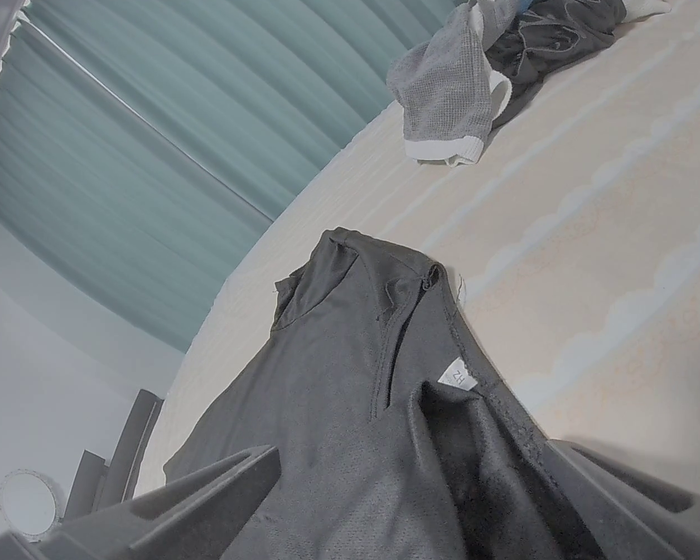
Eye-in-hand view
[INFO] the spot at column 462, row 216 depth beyond the spot at column 522, row 274: 7.8 cm
[INFO] the spot at column 600, row 223 camera depth: 11.4 cm
[INFO] depth reading for the spot at column 518, row 109: 25.1 cm
[INFO] distant one of the spot at column 145, row 343, the spot at column 616, row 310: the spot at column 145, row 343
[INFO] the spot at column 266, row 138 depth from viewpoint: 148.7 cm
[INFO] Euclidean distance the spot at column 462, row 216 to the spot at column 266, row 138: 155.5 cm
[INFO] the spot at column 518, row 109 / the spot at column 145, row 343 distance: 280.3 cm
